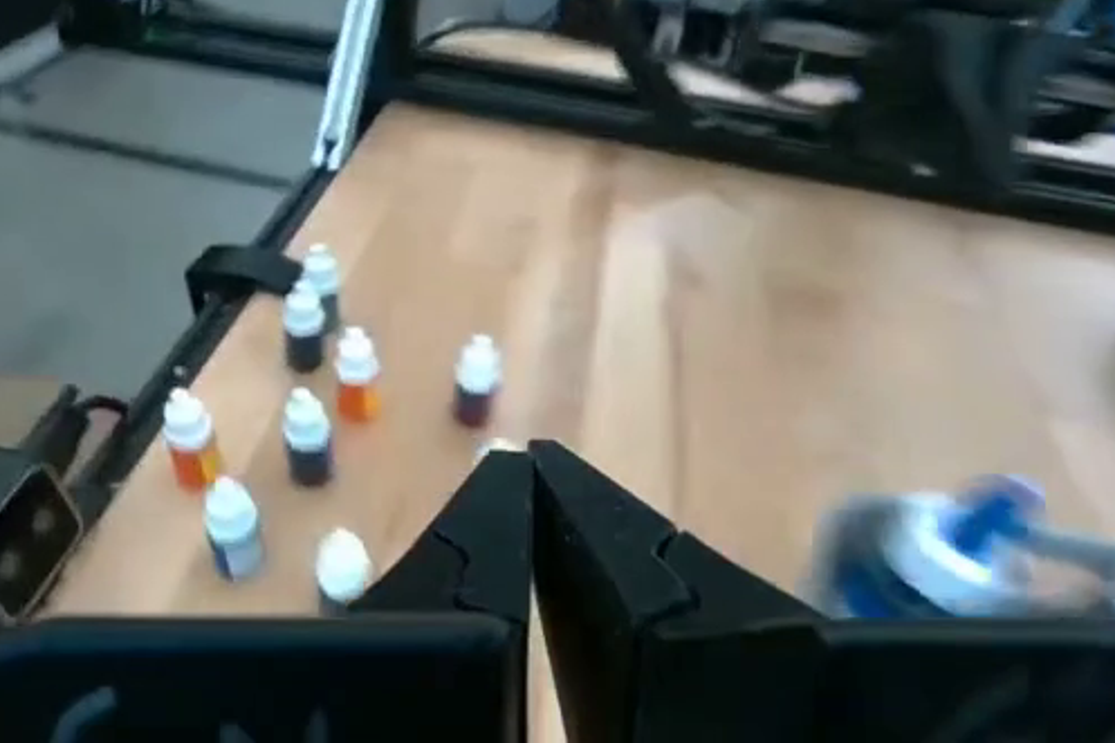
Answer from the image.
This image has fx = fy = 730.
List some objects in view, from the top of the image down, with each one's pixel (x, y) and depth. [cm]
1. small dropper bottle: [321, 270]; 34.5 cm
2. small dropper bottle: [303, 315]; 33.2 cm
3. small dropper bottle: [357, 362]; 31.1 cm
4. small dropper bottle: [478, 369]; 31.4 cm
5. small dropper bottle: [308, 427]; 28.4 cm
6. small dropper bottle: [189, 434]; 27.9 cm
7. small dropper bottle: [232, 519]; 25.2 cm
8. small dropper bottle: [344, 566]; 24.1 cm

